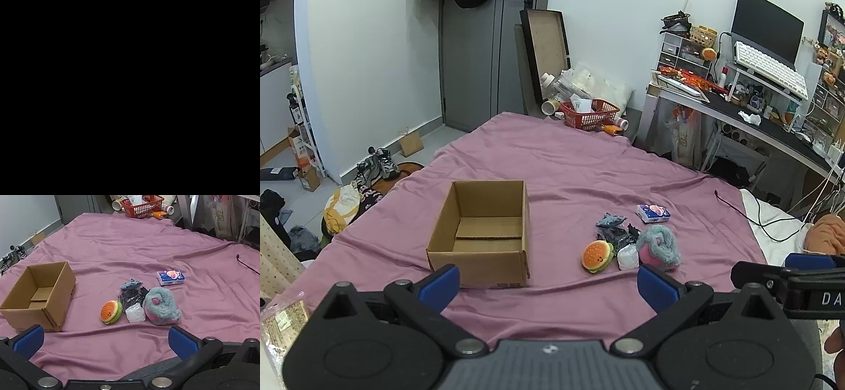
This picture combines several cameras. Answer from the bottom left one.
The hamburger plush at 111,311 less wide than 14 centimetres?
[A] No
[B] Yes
B
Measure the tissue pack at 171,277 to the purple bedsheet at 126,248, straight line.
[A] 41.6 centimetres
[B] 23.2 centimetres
B
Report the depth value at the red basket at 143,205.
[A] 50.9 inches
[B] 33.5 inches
B
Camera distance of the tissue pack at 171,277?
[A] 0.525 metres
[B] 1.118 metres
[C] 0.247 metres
A
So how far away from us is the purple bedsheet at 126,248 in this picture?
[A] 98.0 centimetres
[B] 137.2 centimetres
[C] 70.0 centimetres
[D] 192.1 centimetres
C
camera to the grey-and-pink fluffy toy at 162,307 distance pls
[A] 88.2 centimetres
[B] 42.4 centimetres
B
